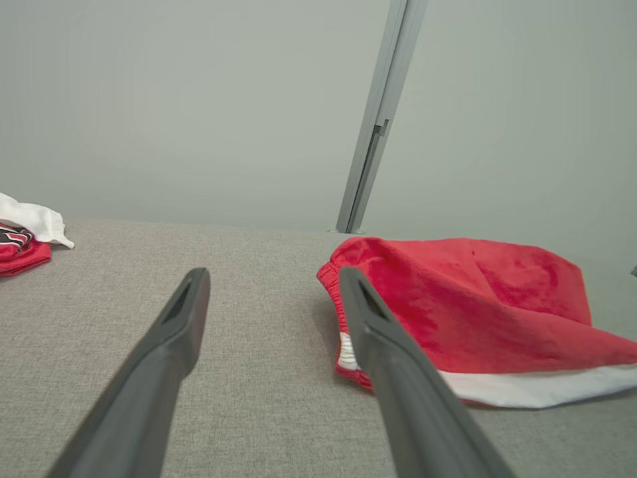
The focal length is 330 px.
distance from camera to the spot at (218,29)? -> 58.0 centimetres from the camera.
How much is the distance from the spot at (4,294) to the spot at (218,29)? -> About 54.8 centimetres.
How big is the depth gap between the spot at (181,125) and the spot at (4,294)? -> 39.1 centimetres.
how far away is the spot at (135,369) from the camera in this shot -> I'd estimate 6.3 centimetres.
